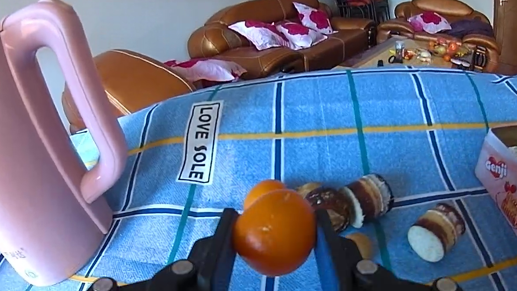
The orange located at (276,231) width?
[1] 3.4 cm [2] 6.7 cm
[1]
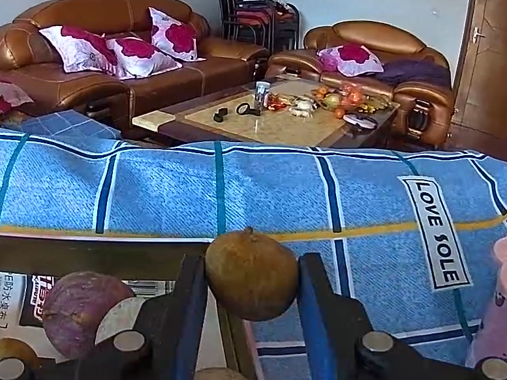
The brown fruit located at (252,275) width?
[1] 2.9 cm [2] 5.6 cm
[1]
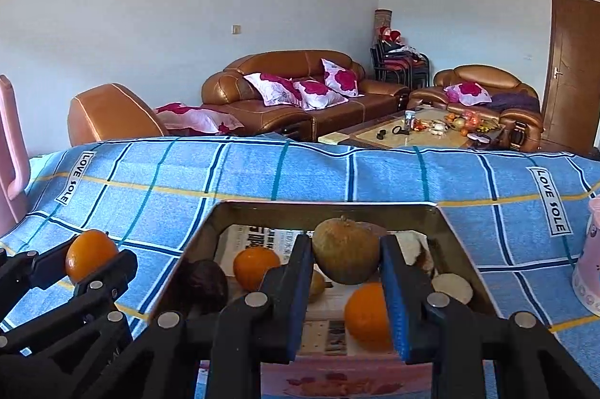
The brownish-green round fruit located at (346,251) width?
2.5 cm
